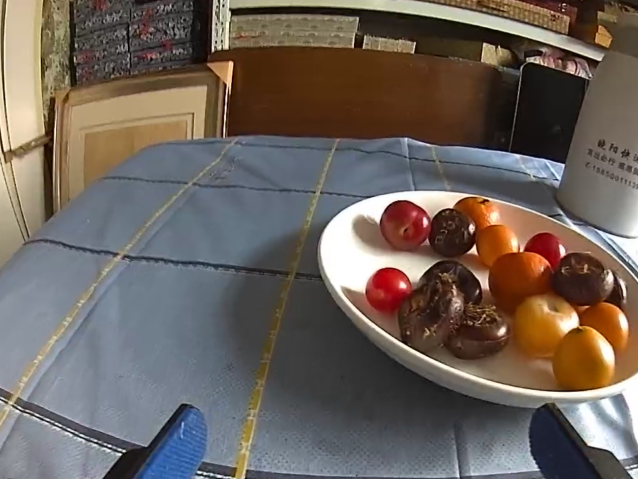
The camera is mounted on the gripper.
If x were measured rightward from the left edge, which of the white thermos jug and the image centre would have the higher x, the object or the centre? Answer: the object
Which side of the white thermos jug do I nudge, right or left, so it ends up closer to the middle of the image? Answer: right
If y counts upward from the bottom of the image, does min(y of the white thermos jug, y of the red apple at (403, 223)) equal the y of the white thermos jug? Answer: no
